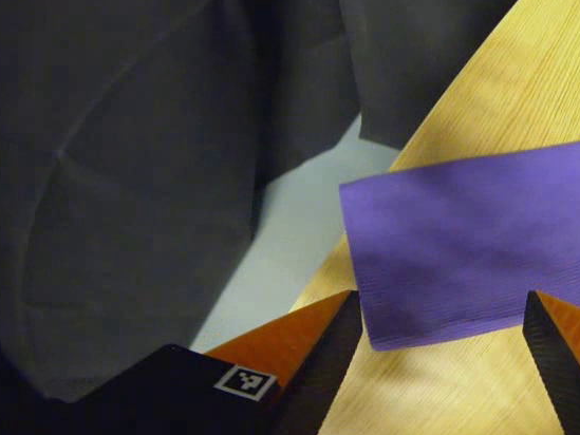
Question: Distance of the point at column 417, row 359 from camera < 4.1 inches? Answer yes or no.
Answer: no

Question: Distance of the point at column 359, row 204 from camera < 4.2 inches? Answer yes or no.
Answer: no

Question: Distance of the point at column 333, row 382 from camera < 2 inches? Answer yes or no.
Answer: no

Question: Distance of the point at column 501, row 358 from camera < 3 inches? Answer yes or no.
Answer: no

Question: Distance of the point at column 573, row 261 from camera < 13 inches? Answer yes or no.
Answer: yes

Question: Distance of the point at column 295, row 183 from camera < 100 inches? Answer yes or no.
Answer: yes

